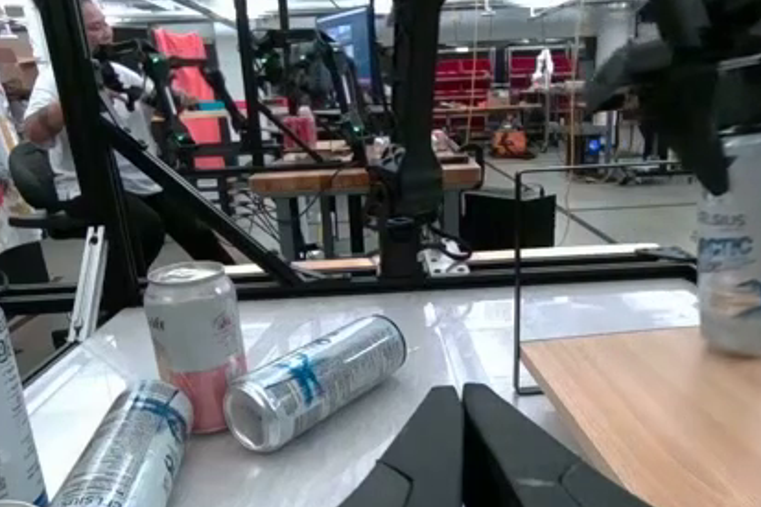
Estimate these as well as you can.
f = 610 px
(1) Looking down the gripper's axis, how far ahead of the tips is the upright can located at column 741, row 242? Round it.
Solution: 30 centimetres
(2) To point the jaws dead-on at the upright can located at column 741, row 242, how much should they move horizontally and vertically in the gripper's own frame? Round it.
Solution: right: 22 centimetres and down: 3 centimetres
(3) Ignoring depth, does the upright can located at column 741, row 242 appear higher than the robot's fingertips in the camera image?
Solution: yes
